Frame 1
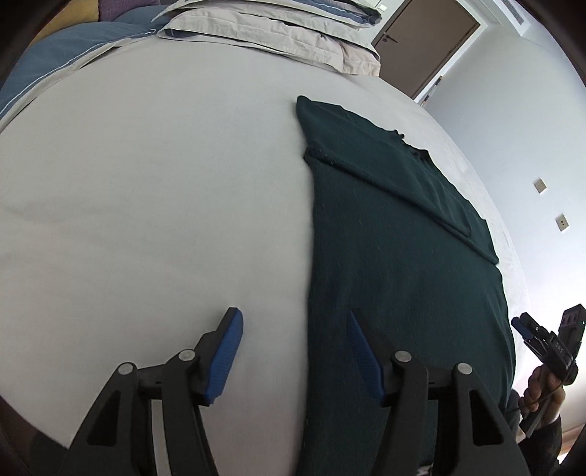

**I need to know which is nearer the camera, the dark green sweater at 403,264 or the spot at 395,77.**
The dark green sweater at 403,264

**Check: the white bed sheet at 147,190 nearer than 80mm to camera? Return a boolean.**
False

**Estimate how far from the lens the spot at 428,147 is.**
530mm

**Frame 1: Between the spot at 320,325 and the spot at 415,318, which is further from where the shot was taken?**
The spot at 415,318

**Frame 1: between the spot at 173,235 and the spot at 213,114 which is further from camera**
The spot at 213,114

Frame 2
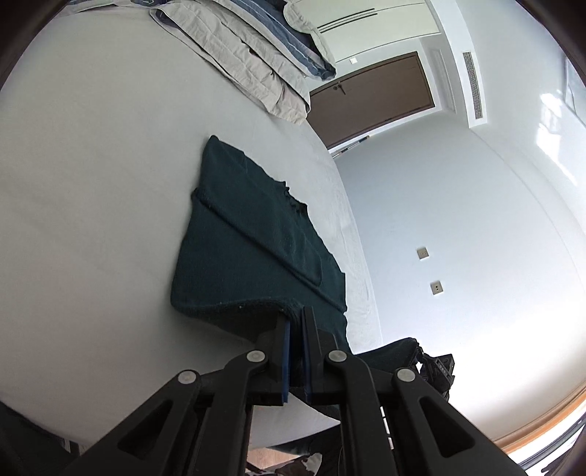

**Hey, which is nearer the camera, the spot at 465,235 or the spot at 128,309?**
The spot at 128,309

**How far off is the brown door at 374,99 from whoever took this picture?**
2216mm

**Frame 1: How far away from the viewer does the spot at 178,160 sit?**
160mm

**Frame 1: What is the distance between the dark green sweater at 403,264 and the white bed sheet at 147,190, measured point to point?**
230mm

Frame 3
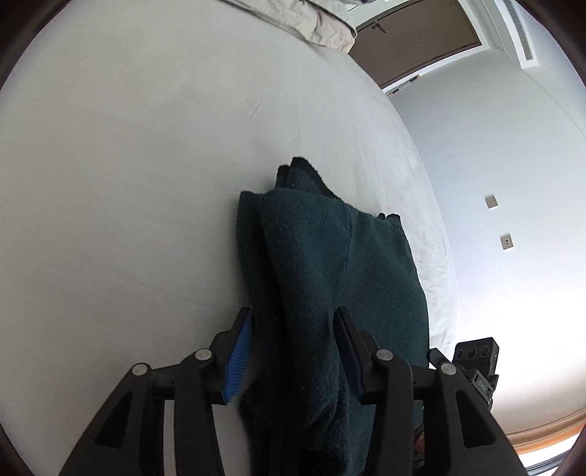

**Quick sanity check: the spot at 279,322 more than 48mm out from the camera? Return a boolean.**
True

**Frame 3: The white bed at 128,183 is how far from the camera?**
98mm

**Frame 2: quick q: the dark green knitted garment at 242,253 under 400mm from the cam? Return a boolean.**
True

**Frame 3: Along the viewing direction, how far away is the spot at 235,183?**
156mm

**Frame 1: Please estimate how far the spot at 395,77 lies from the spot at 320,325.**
2957mm

